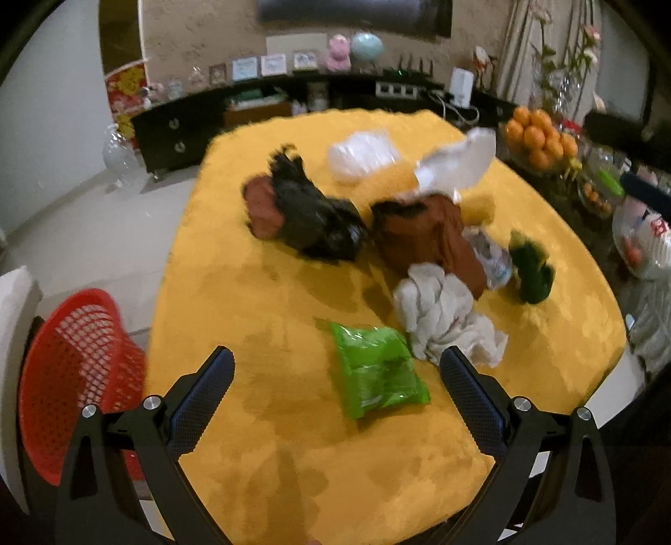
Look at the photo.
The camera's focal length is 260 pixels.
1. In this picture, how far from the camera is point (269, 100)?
around 42.1 in
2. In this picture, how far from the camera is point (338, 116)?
around 20.3 in
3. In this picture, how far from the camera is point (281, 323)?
around 7.0 in
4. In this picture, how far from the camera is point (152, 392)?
around 5.3 in
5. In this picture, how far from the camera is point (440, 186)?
around 6.9 in
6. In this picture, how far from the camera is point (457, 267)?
around 6.0 in
